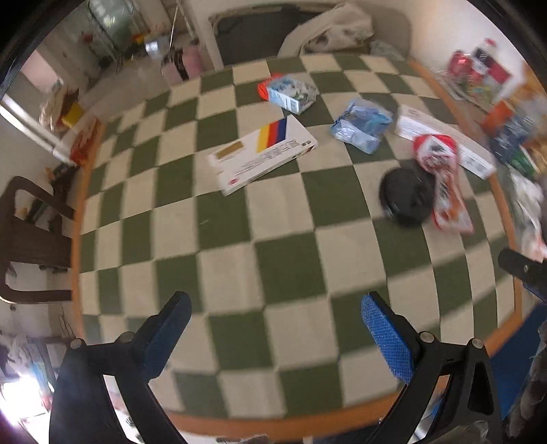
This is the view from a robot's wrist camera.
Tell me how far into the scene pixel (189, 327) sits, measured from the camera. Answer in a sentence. Pixel (189, 327) has a depth from the camera of 0.234 meters.
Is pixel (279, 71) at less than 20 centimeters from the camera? No
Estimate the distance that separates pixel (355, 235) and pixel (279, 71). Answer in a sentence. Going straight from pixel (355, 235) to pixel (279, 71) covers 0.367 meters.
